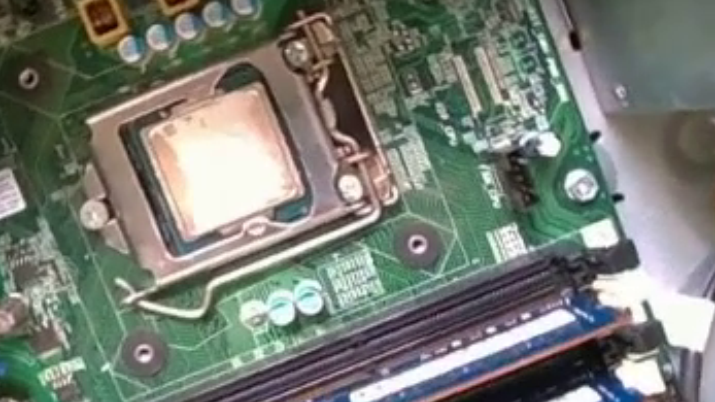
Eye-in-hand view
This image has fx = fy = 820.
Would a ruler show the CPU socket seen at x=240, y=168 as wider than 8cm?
No
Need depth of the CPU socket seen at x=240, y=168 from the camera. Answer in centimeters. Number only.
20.1
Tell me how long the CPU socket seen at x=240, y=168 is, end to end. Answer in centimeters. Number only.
7.3
